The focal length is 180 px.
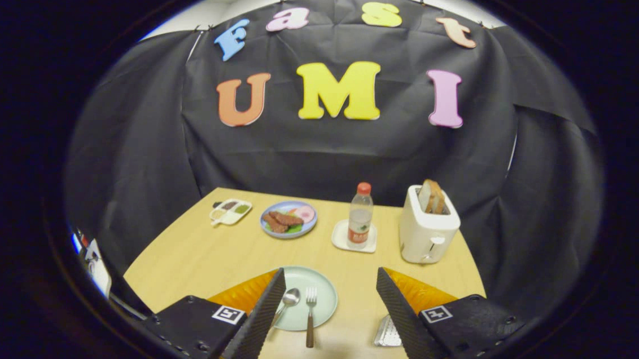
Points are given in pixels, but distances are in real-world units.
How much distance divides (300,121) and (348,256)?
2.015ft

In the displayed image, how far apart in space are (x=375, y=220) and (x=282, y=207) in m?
0.35

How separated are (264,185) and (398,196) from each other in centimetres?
64.8

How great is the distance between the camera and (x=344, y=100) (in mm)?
654

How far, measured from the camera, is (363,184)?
402 millimetres

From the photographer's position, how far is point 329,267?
415 millimetres

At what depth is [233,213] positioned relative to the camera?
0.65 m

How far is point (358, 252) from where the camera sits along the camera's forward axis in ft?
1.53

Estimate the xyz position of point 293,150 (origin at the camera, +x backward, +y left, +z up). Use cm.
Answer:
(-79.0, 11.4, 14.6)

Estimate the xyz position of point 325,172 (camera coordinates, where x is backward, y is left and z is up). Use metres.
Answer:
(-0.793, -0.025, 0.037)

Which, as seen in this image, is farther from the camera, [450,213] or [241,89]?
[241,89]

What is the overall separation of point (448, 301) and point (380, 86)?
747 mm

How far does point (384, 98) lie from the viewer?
0.61 m

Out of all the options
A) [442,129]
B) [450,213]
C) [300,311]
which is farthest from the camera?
[442,129]

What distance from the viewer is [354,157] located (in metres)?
0.73

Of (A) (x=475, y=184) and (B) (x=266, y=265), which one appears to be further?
(A) (x=475, y=184)

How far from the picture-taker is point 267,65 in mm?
654
